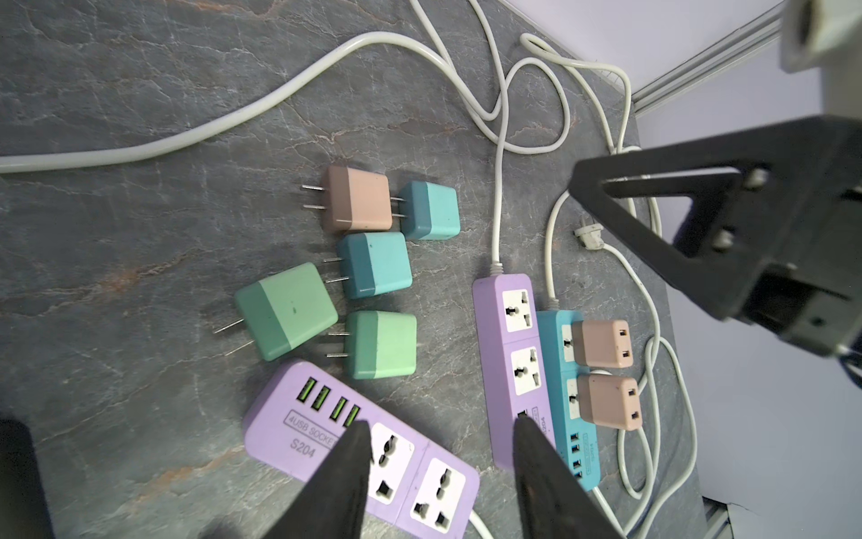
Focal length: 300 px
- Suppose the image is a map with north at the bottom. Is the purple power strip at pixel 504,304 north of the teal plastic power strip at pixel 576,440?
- no
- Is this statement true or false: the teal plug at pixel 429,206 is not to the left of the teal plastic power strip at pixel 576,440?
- false
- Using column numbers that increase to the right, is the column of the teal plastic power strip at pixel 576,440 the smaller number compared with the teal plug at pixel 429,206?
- no
